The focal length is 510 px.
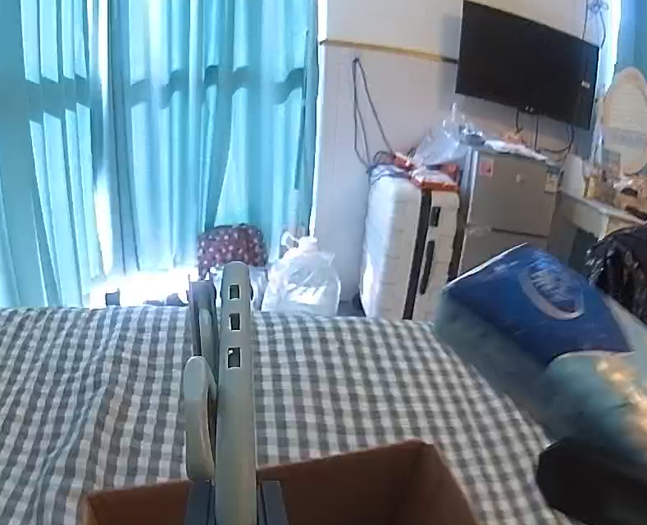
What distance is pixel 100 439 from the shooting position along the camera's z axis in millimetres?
384

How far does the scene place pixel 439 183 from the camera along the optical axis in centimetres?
182.3

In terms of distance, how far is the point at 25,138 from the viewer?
118.7 cm

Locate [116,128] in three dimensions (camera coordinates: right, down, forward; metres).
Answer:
(-0.854, -0.611, 2.007)

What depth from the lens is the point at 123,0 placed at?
1.831 m

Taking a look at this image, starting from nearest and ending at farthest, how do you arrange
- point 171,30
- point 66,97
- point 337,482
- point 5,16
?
point 337,482 → point 5,16 → point 66,97 → point 171,30

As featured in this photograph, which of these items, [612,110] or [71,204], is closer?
[71,204]

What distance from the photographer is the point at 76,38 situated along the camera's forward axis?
162.2cm

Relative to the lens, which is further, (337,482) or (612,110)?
(612,110)

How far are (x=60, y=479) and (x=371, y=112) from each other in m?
2.009

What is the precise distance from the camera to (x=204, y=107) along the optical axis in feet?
6.975

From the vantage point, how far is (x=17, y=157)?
116.4 cm

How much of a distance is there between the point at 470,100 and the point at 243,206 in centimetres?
115.4

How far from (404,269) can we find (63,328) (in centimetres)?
149.4

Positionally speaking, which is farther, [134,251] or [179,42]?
[134,251]

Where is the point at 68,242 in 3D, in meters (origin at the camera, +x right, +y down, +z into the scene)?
(-0.894, -0.102, 1.641)

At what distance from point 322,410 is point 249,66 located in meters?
1.950

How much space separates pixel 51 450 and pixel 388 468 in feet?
0.959

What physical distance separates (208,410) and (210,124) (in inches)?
86.79

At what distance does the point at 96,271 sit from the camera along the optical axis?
2.052 m

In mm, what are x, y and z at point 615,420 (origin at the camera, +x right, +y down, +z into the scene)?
(63, 29, 90)

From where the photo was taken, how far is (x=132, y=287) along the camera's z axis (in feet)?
7.188

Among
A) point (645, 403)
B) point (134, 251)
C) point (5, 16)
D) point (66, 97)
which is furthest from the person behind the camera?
point (134, 251)
